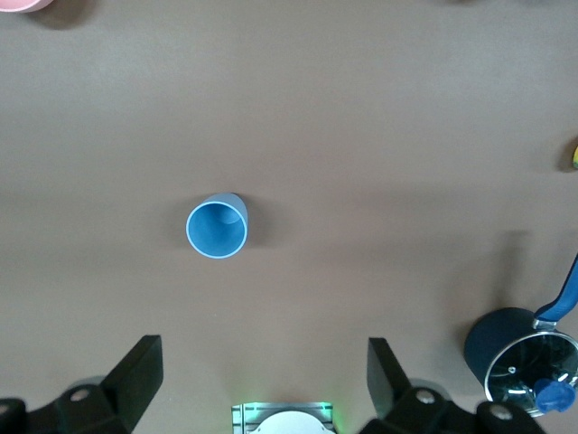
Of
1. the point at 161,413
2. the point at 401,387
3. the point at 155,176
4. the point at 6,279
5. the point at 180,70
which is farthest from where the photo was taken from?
the point at 161,413

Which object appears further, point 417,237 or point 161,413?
point 161,413

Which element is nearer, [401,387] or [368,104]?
[401,387]

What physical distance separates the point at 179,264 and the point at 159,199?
113 mm

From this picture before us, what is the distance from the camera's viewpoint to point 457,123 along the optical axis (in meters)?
0.527

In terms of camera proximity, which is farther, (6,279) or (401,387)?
(6,279)

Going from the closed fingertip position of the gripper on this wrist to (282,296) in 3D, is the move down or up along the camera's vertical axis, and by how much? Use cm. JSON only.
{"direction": "down", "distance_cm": 7.4}

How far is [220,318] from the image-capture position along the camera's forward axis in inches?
24.11

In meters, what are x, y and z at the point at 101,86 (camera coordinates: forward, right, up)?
(0.493, -0.270, 0.188)

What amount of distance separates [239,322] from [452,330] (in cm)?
38.8

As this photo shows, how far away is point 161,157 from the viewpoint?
1.724 ft

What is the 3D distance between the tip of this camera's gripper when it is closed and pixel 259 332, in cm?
48.4

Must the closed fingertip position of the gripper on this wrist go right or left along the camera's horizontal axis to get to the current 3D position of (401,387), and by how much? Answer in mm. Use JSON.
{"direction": "right", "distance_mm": 47}

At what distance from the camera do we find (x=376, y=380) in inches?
5.21

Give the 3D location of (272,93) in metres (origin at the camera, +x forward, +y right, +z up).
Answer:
(0.504, -0.027, 0.180)

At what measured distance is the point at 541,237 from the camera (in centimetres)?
59.0

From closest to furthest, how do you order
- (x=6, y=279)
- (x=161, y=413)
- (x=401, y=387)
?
1. (x=401, y=387)
2. (x=6, y=279)
3. (x=161, y=413)

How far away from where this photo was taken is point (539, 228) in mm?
584

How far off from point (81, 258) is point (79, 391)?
53.9 cm

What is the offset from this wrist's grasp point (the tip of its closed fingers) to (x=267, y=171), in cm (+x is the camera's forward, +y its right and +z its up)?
(37.4, -2.5, 13.2)

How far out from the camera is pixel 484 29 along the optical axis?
1.608 feet

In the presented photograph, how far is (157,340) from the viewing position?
5.81 inches

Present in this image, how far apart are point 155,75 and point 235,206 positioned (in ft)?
0.724

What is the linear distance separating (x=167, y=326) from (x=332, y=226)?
339 mm

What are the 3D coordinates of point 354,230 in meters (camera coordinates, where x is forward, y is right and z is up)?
(0.572, 0.103, -0.019)

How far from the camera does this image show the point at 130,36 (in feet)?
1.560

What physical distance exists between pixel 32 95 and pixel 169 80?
0.196 metres
